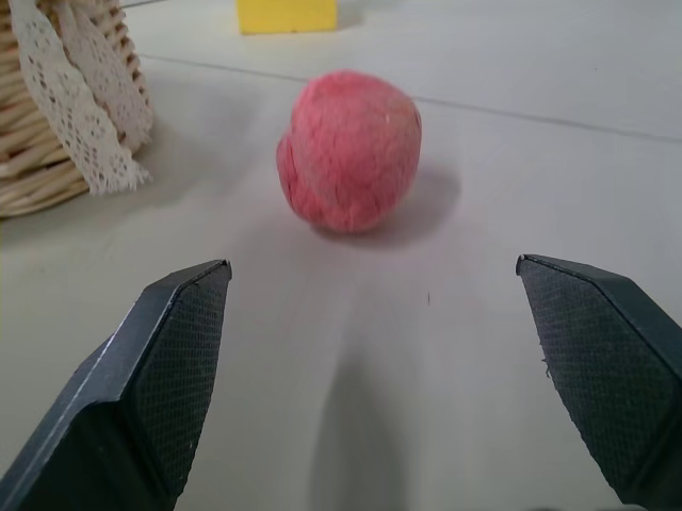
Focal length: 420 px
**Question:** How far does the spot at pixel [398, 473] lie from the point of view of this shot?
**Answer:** Roughly 11.2 cm

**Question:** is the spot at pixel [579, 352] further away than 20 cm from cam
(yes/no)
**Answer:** No

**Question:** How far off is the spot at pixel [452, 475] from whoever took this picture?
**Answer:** Roughly 11.1 cm

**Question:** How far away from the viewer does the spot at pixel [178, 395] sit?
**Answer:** Roughly 6.8 cm

